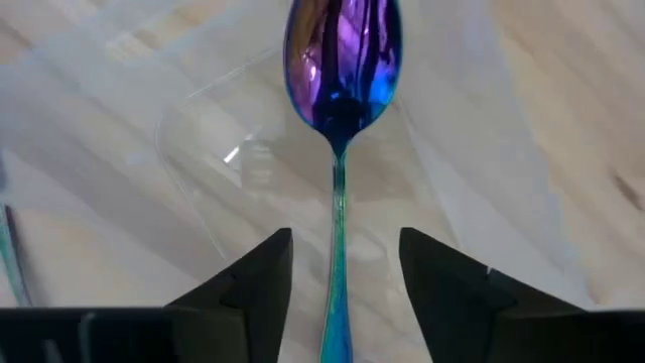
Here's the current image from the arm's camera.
Are my finger tips less than 10 cm off from the container at x=303, y=151? Reply YES or NO. YES
Depth to the iridescent purple-blue spoon at x=342, y=71, please. Round it. around 11 cm
Determine, in the wrist camera frame, whether the TCP must shift up or down to point straight at the iridescent purple-blue spoon at x=342, y=71. up
